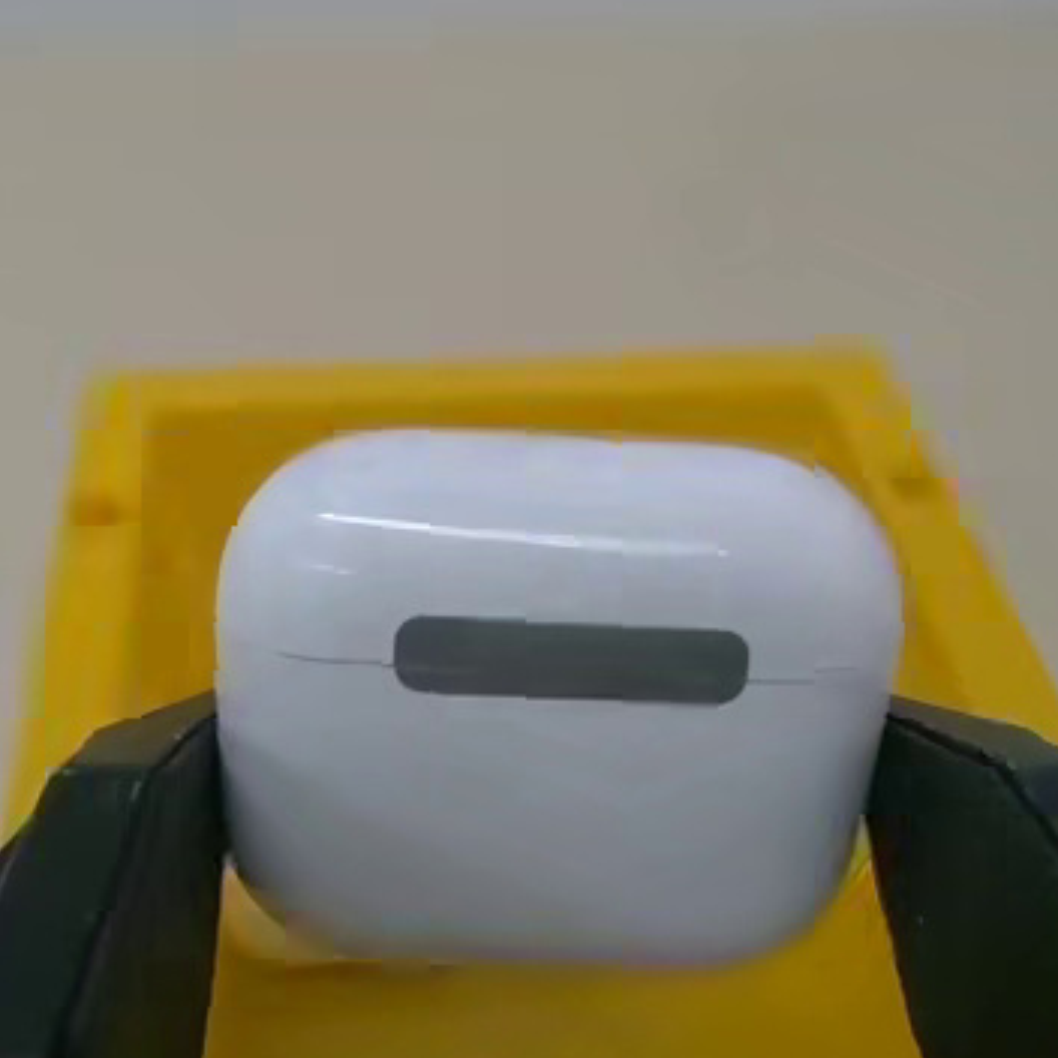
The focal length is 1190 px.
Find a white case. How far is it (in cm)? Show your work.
Pixel: (512, 746)
Endpoints: (218, 689), (885, 705)
Apparent size = √((885 − 218)² + (705 − 689)²) = 667 px
Physical size ≈ 4.9 cm
Distance from the camera = focal length × physical size / apparent size = 1190 × 4.9 / 667 = 8.7 cm
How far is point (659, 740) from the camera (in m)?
0.085
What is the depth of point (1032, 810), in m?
0.074
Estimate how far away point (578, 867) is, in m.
0.089
